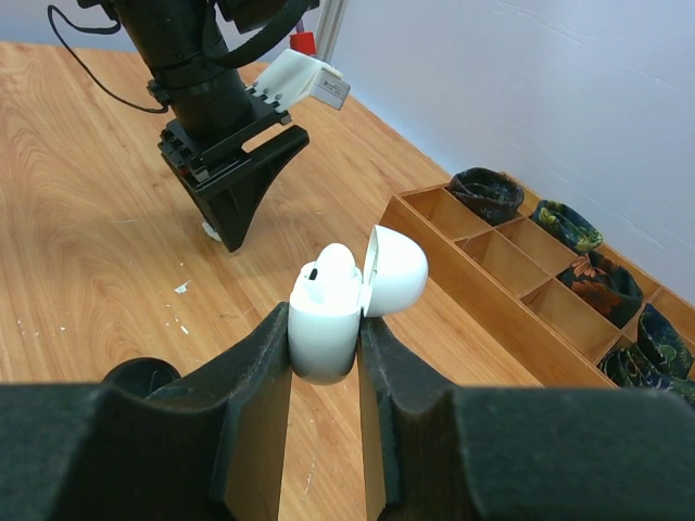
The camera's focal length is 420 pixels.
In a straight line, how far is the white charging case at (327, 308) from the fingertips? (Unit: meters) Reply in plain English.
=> 0.030 meters, roughly.
